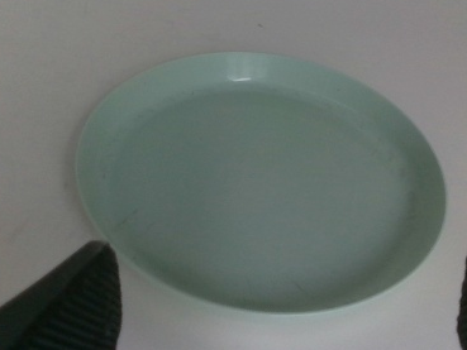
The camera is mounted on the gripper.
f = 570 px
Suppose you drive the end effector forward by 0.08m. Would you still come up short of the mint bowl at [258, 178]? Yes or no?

yes

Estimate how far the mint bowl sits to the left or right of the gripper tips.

left 0.011m

